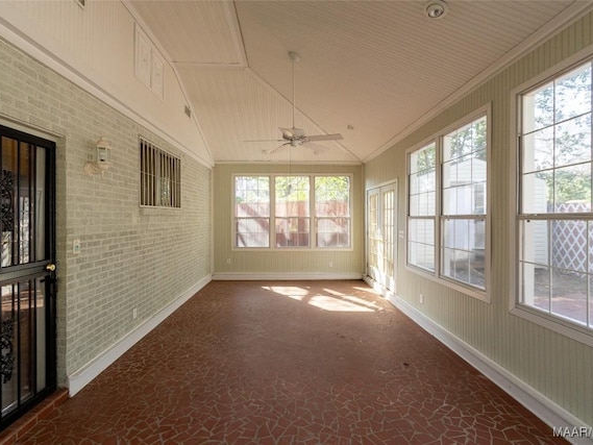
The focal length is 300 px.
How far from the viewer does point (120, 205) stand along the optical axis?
10.6 ft

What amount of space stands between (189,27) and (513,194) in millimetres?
4021

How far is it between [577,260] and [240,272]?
20.4ft

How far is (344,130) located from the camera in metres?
5.71

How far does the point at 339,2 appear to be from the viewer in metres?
2.74

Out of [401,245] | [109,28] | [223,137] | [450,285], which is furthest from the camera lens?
[223,137]

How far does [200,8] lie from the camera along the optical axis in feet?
11.3

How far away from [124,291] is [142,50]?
9.39ft

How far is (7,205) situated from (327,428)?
2.74 meters

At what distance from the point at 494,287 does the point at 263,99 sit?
176 inches

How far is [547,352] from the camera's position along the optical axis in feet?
7.56

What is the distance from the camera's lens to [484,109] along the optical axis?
2.98m

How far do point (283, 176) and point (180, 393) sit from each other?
18.1ft

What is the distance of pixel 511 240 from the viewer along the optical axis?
8.70ft

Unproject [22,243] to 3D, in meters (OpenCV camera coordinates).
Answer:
(-2.04, 0.16, 2.20)

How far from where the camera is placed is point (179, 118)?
4965 millimetres

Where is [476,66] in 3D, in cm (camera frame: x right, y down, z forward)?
(169, -147, 292)

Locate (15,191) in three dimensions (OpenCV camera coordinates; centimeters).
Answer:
(-202, -22, 211)

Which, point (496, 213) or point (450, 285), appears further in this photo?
point (450, 285)

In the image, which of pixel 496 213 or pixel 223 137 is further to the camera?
pixel 223 137

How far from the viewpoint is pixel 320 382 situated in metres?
2.78

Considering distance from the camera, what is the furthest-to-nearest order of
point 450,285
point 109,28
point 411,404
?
point 450,285 > point 109,28 > point 411,404

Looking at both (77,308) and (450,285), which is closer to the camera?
(77,308)
